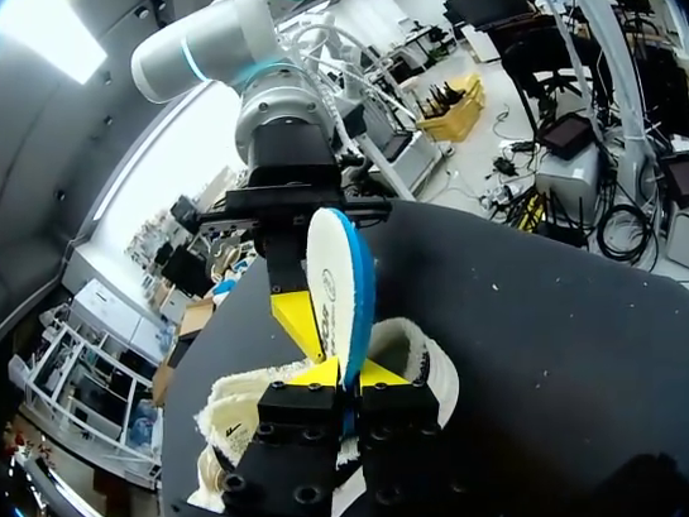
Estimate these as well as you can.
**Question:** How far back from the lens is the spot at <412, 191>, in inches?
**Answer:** 65.9 in

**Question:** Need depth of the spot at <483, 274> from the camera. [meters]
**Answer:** 0.185 m

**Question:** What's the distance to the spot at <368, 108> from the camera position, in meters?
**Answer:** 1.640 m

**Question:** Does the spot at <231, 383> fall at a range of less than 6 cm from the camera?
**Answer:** nope

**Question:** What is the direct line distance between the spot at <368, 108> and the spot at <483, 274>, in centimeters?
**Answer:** 179.9 cm

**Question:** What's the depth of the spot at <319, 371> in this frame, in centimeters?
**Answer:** 9.5 cm

